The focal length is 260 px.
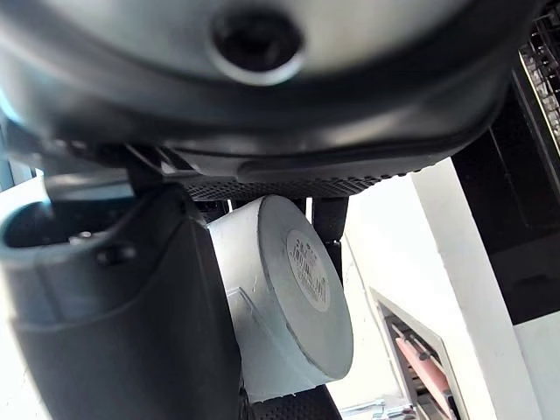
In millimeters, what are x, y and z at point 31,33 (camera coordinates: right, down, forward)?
(-36, -27, 37)

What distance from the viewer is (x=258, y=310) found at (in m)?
0.084

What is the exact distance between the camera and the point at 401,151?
66 millimetres

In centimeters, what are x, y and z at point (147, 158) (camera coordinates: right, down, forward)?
(-2.9, -1.3, 5.8)

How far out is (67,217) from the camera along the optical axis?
0.159 ft

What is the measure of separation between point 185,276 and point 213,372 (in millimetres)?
26

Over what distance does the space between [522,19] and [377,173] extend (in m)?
0.043

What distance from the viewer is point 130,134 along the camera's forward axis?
2.06 inches

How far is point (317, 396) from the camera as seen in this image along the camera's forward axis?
0.376 ft

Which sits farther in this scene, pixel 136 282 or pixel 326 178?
pixel 326 178

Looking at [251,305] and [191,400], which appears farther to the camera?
[251,305]

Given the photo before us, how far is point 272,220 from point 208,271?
3.6cm

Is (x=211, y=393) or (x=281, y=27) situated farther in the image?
(x=211, y=393)

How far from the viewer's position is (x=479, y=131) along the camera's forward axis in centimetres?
6.5

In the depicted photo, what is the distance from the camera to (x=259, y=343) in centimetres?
8.4

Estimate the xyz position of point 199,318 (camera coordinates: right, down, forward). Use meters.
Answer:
(-0.019, 0.024, 0.064)

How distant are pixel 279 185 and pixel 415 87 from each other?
2.34 inches

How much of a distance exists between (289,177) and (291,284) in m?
0.040

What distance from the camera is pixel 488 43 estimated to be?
0.045 meters

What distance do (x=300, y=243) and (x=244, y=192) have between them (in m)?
0.031

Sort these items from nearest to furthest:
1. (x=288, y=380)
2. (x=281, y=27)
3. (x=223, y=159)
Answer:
(x=281, y=27)
(x=223, y=159)
(x=288, y=380)

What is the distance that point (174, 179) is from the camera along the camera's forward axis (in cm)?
6.8

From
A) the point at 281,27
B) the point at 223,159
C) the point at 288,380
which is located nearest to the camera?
the point at 281,27
